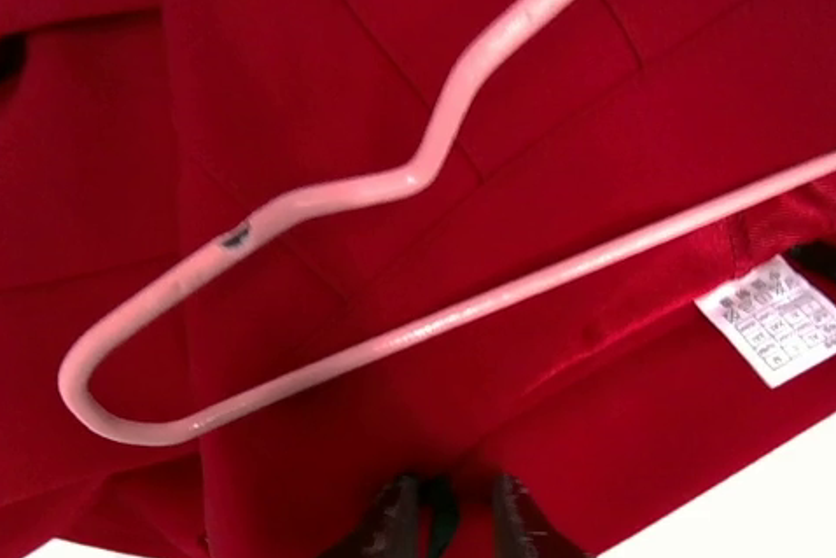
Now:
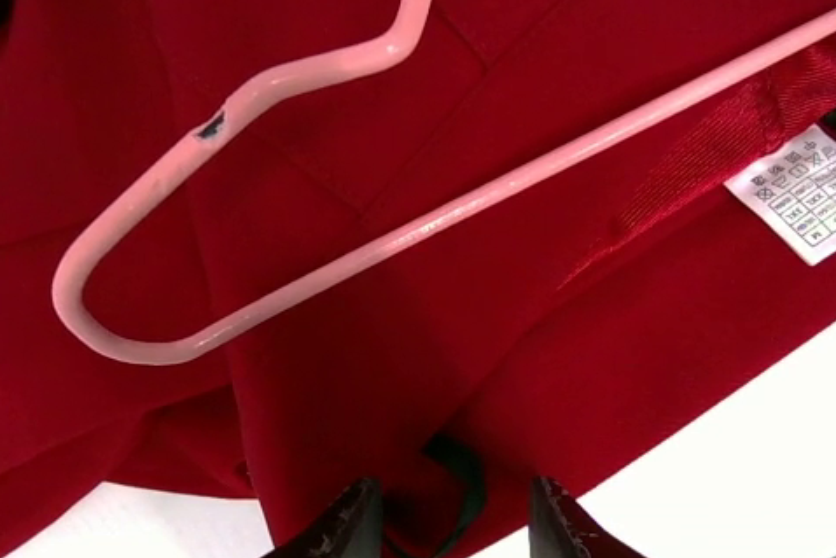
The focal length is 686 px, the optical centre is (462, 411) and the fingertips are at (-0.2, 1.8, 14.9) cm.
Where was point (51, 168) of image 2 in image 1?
[50, 224]
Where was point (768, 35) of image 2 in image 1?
[746, 179]
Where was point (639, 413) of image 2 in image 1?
[604, 514]
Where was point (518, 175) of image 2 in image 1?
[511, 289]
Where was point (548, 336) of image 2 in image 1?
[522, 432]
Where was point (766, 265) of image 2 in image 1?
[730, 381]
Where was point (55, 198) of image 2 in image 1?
[49, 253]
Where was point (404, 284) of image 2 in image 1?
[394, 375]
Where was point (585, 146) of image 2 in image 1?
[574, 266]
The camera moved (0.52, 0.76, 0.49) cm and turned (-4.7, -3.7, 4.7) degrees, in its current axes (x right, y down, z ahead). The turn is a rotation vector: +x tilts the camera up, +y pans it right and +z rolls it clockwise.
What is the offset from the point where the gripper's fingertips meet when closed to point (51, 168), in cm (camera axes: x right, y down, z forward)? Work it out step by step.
Same point in image 1: (50, 224)
Lens distortion: small
With the camera's turn undone = (50, 224) rotated by (4.7, 3.7, -4.7) degrees = (83, 203)
Parallax in y = 203 - 168 = 35 px
Pixels from centre = 203 - 411 = -208 px
Depth = (focal length * move down - pixels from centre * move ahead) / parallax = (686 * 0.76 - (-208) * 0.49) / 35 = (521.36 - (-101.92)) / 35 = 623.28 / 35 = 17.8 cm
Right of the camera ~ -10.8 cm
Down from the camera ~ -6.4 cm
From the fingertips = (right, down, depth) - fingertips = (-10.8, -6.4, 17.8) - (-0.2, 1.8, 14.9) = (-10.6, -8.2, 2.9) cm
Would the fingertips close on that exact spot? no
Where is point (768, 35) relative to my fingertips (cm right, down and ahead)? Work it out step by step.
Same point in image 1: (746, 179)
Lens distortion: small
With the camera's turn undone = (746, 179) rotated by (4.7, 3.7, -4.7) degrees = (786, 80)
Parallax in y = 80 - 35 = 45 px
Pixels from centre = 80 - 411 = -331 px
Depth = (focal length * move down - pixels from centre * move ahead) / parallax = (686 * 0.76 - (-331) * 0.49) / 45 = (521.36 - (-162.19)) / 45 = 683.55 / 45 = 15.2 cm
Right of the camera = (x - centre x) * depth / focal length = (768 - 462) * 15.2 / 686 = 6.8 cm
Down from the camera = (y - centre y) * depth / focal length = (35 - 411) * 15.2 / 686 = -8.3 cm
From the fingertips = (right, down, depth) - fingertips = (6.8, -8.3, 15.2) - (-0.2, 1.8, 14.9) = (7.0, -10.1, 0.3) cm
Would the fingertips close on that exact spot? no
